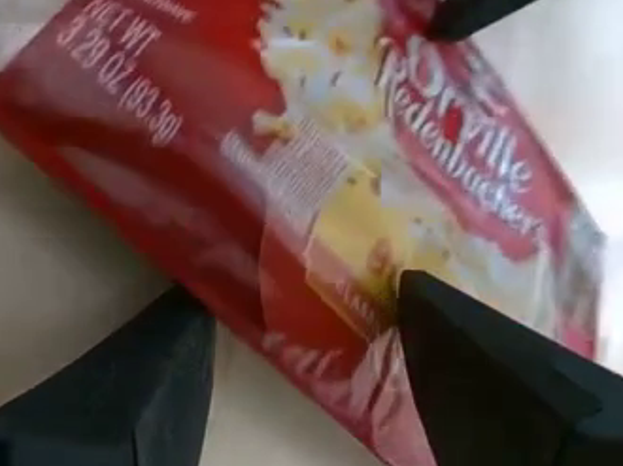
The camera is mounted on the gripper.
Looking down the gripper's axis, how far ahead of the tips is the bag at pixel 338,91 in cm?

0.8

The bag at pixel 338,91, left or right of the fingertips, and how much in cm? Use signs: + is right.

+0.4

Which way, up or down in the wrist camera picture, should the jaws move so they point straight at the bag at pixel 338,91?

up

